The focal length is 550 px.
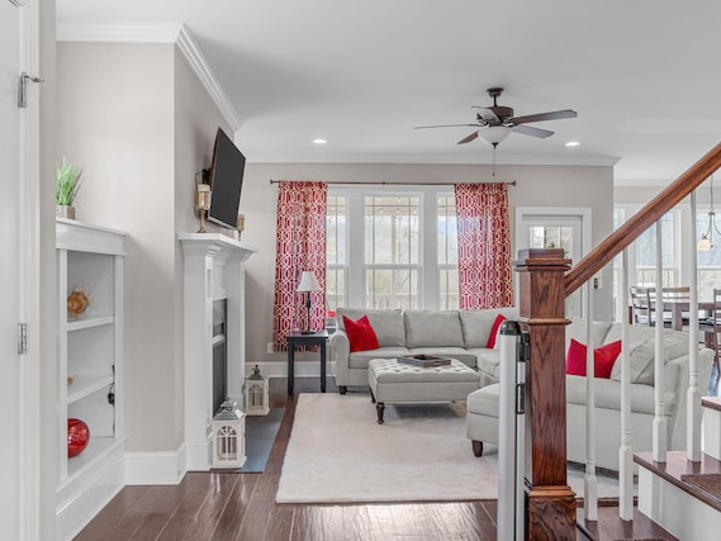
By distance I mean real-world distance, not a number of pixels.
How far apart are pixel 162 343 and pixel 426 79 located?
2.72 meters

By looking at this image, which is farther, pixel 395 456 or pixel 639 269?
pixel 639 269

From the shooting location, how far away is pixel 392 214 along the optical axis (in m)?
7.06

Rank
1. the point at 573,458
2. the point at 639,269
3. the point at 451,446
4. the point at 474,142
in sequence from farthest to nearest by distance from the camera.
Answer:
the point at 639,269, the point at 474,142, the point at 451,446, the point at 573,458

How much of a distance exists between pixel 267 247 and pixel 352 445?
3.42 m

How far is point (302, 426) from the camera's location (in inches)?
177

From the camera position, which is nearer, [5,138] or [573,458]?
[5,138]

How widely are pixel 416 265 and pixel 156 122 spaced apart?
14.2 ft

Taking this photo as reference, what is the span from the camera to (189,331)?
11.4ft

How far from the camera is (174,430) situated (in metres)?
3.30

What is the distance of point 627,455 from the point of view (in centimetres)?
174

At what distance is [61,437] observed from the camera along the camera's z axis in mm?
2559

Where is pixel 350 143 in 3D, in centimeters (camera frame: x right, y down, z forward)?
(-12, -144, 622)

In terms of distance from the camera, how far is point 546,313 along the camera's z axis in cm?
172

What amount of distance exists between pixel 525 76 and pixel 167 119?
8.59 feet

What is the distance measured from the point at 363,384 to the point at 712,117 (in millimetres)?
4201

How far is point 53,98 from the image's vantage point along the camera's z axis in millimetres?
1791

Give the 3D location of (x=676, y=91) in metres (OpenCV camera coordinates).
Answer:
(2.57, -1.45, 4.52)

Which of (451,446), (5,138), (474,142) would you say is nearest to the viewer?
(5,138)

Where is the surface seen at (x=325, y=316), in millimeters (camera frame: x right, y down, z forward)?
(-440, 565, 6797)

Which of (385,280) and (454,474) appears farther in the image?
(385,280)

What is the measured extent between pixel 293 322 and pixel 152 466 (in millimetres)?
3529

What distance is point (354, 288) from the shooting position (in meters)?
7.01
